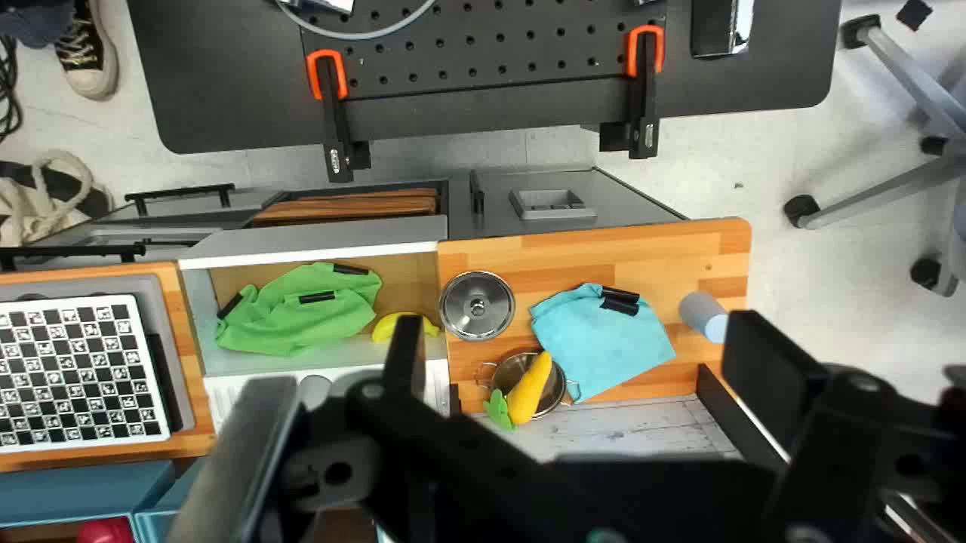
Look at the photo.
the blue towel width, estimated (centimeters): 14
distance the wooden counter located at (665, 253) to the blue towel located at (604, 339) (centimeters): 14
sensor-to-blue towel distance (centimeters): 73
